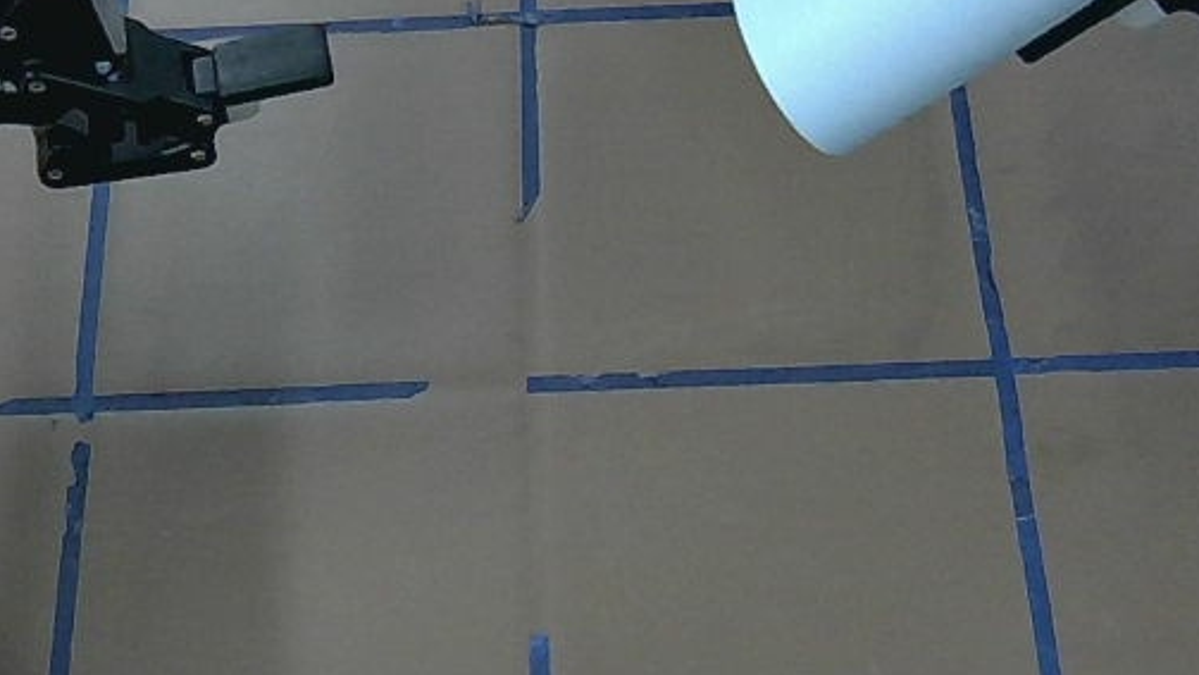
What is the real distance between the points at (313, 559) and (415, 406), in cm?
9.8
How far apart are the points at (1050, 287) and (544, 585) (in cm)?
31.9
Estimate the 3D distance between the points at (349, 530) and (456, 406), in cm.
8.7
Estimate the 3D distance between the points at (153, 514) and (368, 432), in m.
0.119
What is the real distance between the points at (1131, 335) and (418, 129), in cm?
40.5
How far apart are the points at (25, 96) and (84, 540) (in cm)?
39.4
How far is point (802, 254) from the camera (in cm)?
90.5
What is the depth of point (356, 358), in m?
0.898
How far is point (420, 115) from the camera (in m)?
0.957
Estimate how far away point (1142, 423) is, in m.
0.858
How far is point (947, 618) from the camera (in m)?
0.820
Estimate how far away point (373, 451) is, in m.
0.871
